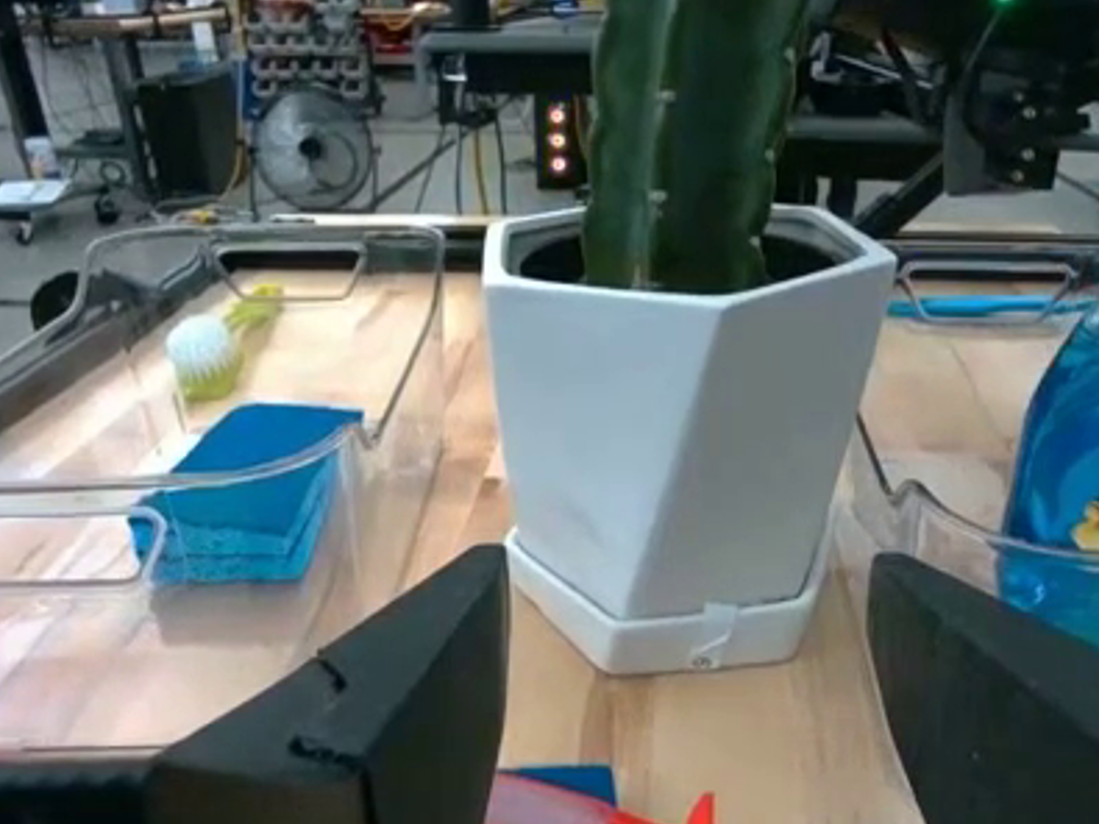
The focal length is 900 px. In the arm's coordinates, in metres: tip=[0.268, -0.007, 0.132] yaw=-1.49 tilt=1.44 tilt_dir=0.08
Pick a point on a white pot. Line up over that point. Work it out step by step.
White pot: pixel (680, 396)
Going straight down, the gripper lands: below the image
Gap right in the image ≈ 0.009 m
Gap up in the image ≈ 0.156 m
Image right, in the arm's axes = (cos(yaw), sin(yaw)) = (cos(-1.49), sin(-1.49)) = (0.081, -0.997)
Image up, in the arm's axes = (-sin(yaw), cos(yaw)) = (0.997, 0.081)
Move = gap right × image right + gap up × image up = 0.009 × (0.081, -0.997) + 0.156 × (0.997, 0.081) = (0.156, 0.004) m
Goal = tip + move = (0.268, -0.007) + (0.156, 0.004) = (0.424, -0.003) m
Distance to move = √(0.156² + 0.004²) = 0.156 m
Already lined up (within 0.02 m)? 0.156 ≥ 0.02, so no
